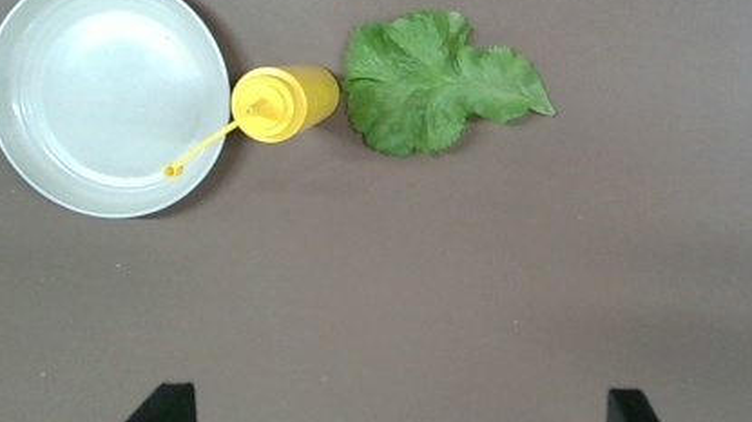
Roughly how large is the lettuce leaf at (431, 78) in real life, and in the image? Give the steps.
Actual size ≈ 14.2 cm
Opposite edges: (347, 106), (514, 52)
Apparent size = √((514 − 347)² + (106 − 52)²) = 176 px
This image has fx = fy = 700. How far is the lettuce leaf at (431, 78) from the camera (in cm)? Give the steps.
Depth = focal length × actual size / apparent size = 700 × 14.2 / 176 = 56.5 cm
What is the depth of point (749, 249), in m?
0.586
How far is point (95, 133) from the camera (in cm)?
57.9
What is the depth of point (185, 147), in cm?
57.9
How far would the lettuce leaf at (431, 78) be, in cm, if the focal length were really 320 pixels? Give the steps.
Depth = focal length × actual size / apparent size = 320 × 14.2 / 176 = 25.8 cm
